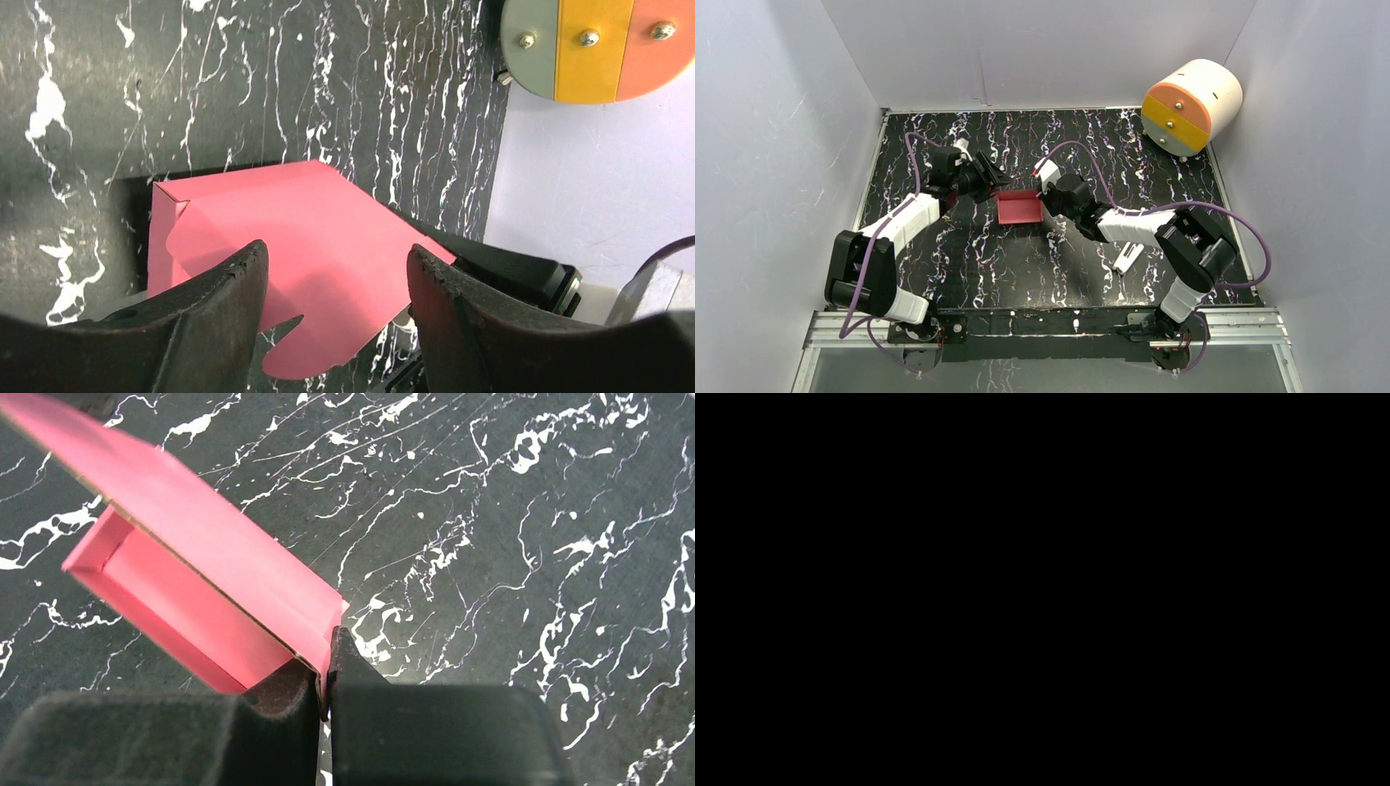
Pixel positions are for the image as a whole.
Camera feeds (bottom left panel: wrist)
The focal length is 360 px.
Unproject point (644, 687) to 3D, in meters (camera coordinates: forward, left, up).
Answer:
(0.251, -0.212, -0.067)

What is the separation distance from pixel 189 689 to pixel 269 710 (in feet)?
0.53

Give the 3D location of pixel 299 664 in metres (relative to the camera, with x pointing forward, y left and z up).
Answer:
(0.102, 0.014, -0.020)

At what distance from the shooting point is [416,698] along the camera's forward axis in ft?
0.11

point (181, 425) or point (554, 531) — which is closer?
point (181, 425)

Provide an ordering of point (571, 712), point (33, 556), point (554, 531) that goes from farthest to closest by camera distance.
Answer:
point (554, 531) → point (571, 712) → point (33, 556)

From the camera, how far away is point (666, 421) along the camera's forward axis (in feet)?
1.03

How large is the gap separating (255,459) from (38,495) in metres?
0.13

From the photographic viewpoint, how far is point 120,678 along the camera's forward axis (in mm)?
201

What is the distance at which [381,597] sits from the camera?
23.6 centimetres

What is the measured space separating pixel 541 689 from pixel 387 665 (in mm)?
108

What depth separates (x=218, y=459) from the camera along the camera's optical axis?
24.0 cm

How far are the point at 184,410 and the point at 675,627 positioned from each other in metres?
0.39

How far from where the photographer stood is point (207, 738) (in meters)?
0.03

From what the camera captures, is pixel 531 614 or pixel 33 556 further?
pixel 531 614

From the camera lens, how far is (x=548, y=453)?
28.5cm

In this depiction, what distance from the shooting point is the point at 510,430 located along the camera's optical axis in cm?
28.5
